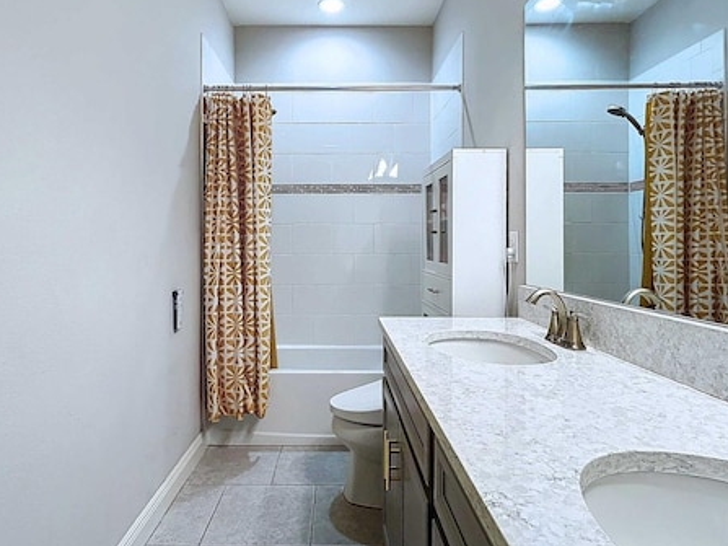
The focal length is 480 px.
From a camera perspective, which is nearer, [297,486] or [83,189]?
[83,189]

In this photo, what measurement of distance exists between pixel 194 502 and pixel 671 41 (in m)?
2.33

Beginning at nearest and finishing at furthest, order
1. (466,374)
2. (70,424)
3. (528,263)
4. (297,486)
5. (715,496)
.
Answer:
(715,496) → (466,374) → (70,424) → (528,263) → (297,486)

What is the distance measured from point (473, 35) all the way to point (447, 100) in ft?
1.96

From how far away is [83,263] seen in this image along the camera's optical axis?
131 centimetres

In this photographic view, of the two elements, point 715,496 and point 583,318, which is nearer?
point 715,496

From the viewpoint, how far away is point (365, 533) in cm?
195

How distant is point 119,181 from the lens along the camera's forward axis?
5.04 ft

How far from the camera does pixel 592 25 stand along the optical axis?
1.35 metres

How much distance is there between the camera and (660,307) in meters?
1.12

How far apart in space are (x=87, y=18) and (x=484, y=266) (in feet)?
5.25

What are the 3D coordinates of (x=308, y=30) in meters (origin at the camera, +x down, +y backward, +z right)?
(-1.76, -3.32, -0.40)

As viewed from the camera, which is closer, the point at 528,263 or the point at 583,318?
the point at 583,318

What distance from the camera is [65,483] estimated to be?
4.10 feet

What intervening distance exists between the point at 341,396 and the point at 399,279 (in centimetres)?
142

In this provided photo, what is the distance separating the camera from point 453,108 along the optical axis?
2809 mm

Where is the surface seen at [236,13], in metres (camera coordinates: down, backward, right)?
(-1.78, -3.11, -0.87)

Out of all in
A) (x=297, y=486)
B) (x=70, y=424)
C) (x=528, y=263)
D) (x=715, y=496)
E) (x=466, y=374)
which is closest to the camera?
(x=715, y=496)

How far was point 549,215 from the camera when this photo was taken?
1.64 m

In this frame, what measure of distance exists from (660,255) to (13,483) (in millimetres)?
1530

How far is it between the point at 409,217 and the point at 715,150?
2.59 m

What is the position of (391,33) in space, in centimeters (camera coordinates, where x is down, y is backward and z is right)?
(-174, -338, 20)

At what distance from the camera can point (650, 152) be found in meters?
1.15
